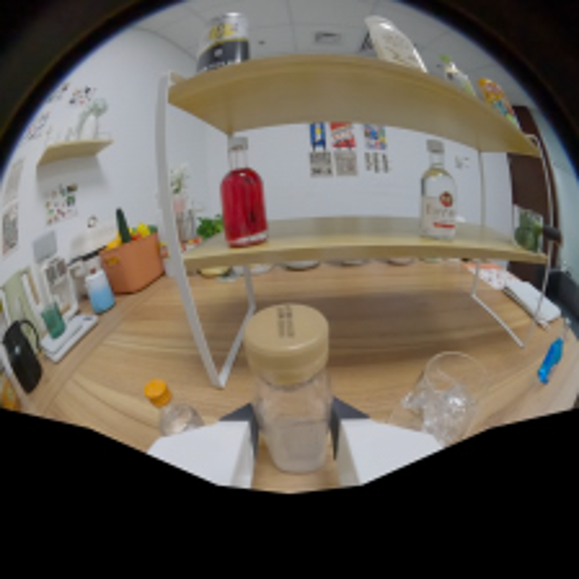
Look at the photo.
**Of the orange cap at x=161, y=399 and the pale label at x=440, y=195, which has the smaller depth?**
orange cap

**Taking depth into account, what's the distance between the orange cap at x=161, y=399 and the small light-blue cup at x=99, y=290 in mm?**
532

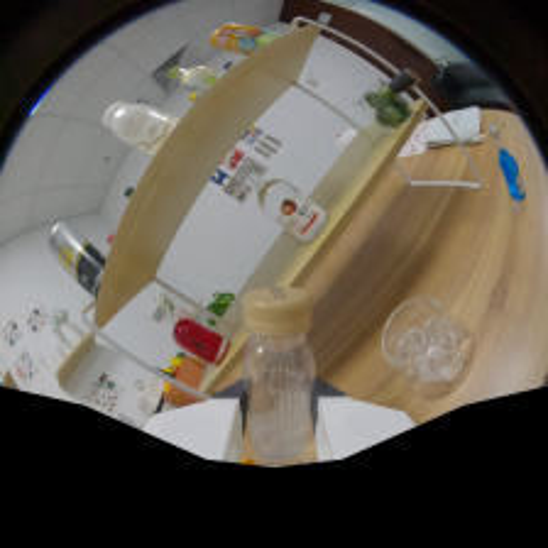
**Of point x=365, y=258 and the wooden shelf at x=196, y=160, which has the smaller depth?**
wooden shelf at x=196, y=160

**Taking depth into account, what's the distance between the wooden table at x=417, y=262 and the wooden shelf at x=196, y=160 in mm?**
329

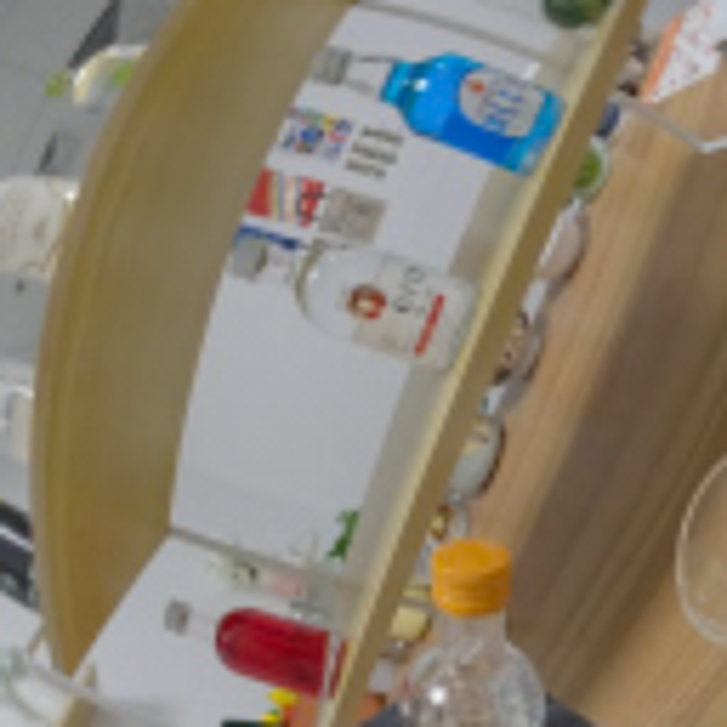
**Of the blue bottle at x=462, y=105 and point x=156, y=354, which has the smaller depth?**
blue bottle at x=462, y=105

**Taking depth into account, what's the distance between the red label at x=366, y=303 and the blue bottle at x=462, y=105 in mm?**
84

